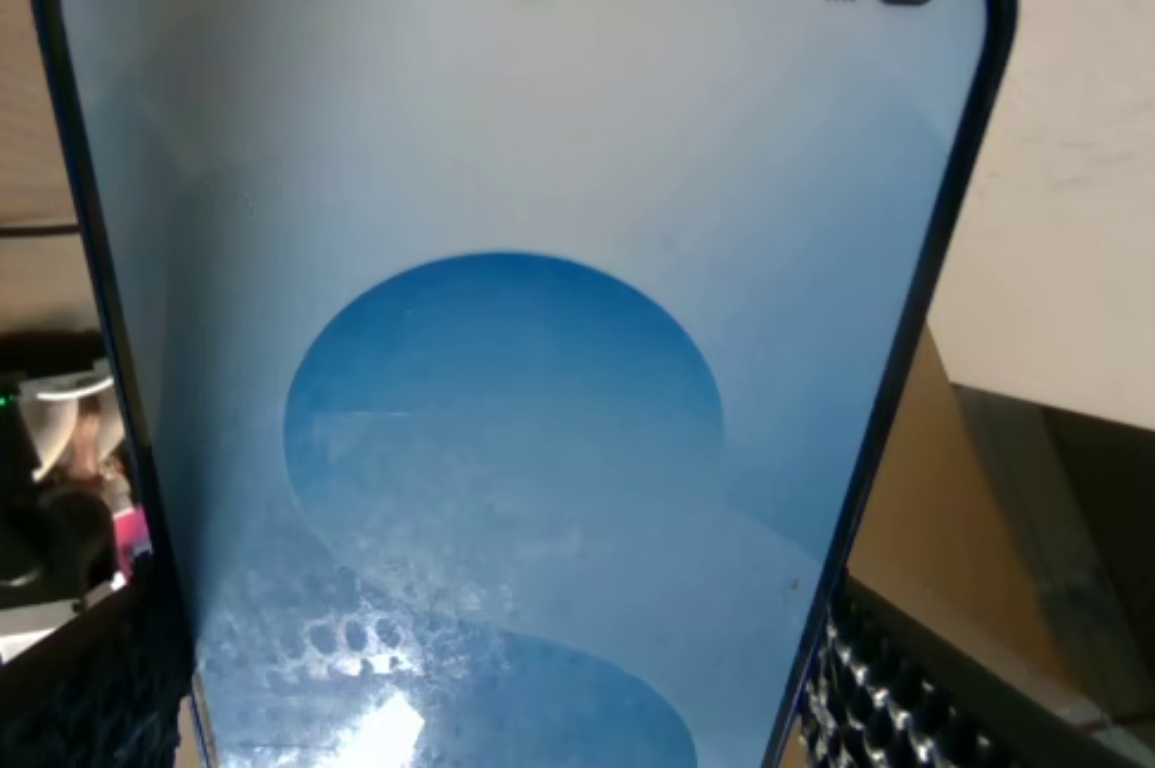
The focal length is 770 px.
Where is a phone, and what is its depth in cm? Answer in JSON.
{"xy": [522, 171], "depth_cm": 6.7}
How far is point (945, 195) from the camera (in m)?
0.067
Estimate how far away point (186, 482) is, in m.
0.081
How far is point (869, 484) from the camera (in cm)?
8.0
